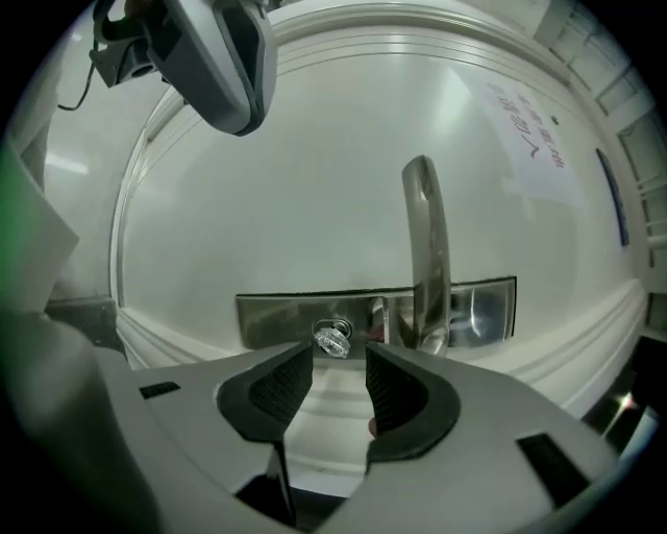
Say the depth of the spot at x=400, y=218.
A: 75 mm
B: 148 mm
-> B
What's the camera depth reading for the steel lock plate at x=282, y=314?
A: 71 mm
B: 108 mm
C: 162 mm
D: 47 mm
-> C
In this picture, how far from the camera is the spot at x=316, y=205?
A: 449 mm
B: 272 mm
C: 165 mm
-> C
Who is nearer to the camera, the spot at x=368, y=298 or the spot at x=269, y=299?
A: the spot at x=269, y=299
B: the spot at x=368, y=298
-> B
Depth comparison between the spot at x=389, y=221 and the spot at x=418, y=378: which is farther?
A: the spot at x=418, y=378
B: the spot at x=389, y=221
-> B
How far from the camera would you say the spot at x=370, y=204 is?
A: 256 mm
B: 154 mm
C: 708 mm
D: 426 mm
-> B
